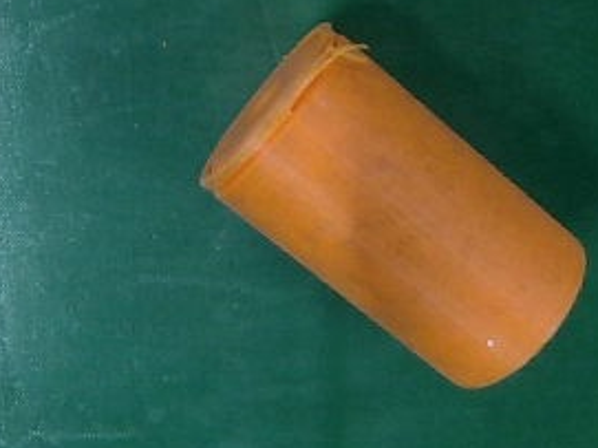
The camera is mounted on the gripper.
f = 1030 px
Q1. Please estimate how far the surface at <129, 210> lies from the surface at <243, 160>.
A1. 5 cm

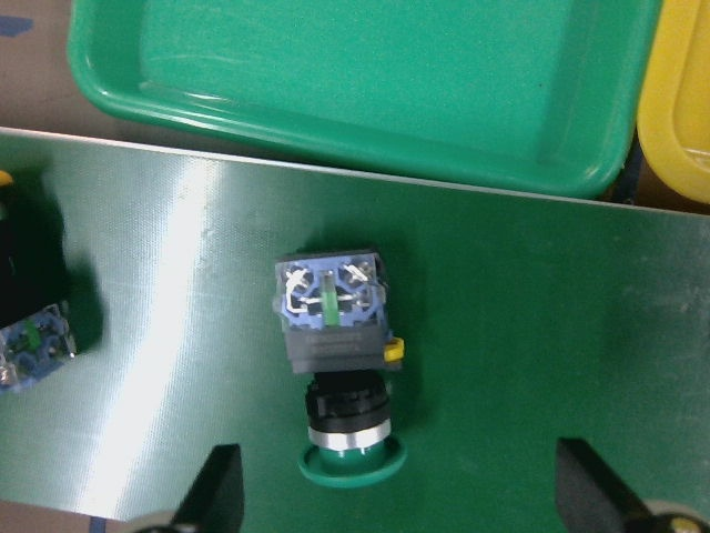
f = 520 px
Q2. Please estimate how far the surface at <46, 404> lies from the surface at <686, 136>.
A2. 30 cm

